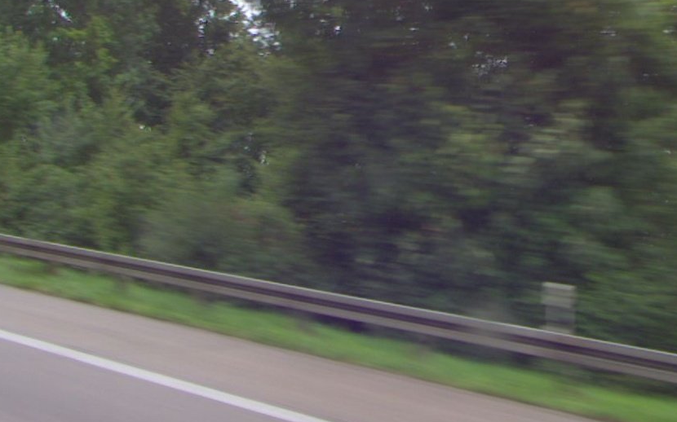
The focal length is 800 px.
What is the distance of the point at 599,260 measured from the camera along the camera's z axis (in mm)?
12662

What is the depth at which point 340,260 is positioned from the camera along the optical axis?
54.0 ft

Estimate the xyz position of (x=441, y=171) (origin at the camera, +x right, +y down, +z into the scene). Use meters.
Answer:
(1.75, -0.65, 13.55)

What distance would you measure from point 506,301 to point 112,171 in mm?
14153

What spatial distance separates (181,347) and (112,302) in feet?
11.3

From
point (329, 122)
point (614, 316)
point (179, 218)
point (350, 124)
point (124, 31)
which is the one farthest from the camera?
point (124, 31)

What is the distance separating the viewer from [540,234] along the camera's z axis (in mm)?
13024

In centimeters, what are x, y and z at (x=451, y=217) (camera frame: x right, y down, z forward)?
(190, 10, 1336)

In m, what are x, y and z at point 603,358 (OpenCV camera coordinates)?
(2.97, 1.59, 8.75)

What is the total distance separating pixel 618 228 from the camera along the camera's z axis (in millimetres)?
12986

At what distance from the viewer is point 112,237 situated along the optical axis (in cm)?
1951

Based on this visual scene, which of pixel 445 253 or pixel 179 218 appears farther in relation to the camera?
pixel 179 218

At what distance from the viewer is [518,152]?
46.8 feet

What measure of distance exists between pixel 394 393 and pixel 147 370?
250cm

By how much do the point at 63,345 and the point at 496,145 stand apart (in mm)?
7054

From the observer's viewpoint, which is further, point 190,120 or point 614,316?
point 190,120

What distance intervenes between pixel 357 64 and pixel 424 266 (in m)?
3.73

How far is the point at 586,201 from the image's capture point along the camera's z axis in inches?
487

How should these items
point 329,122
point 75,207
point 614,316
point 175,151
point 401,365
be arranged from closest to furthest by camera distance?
1. point 401,365
2. point 614,316
3. point 329,122
4. point 75,207
5. point 175,151

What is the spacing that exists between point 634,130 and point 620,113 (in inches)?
16.1

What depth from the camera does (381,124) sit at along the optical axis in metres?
14.3

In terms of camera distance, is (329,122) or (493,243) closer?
(493,243)

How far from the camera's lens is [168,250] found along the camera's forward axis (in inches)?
701
